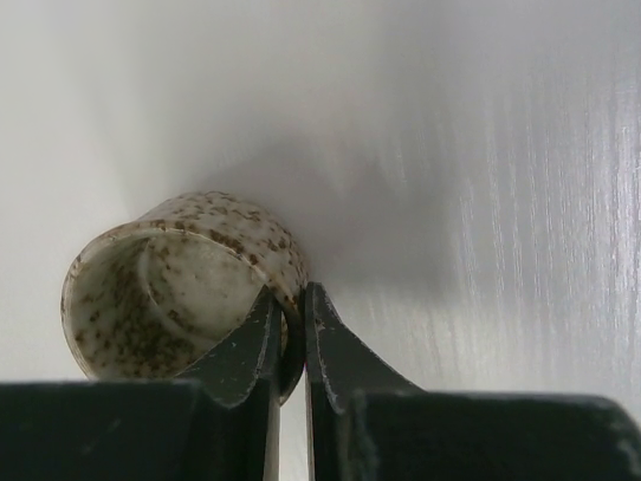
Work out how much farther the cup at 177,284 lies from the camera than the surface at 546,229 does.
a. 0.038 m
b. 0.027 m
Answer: a
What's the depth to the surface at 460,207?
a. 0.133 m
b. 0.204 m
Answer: a
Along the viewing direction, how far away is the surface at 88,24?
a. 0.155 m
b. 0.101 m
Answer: a
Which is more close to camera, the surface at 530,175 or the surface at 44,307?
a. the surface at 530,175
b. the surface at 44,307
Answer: a
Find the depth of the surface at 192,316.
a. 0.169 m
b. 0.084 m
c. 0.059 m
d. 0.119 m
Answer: a
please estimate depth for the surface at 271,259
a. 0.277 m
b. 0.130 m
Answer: b
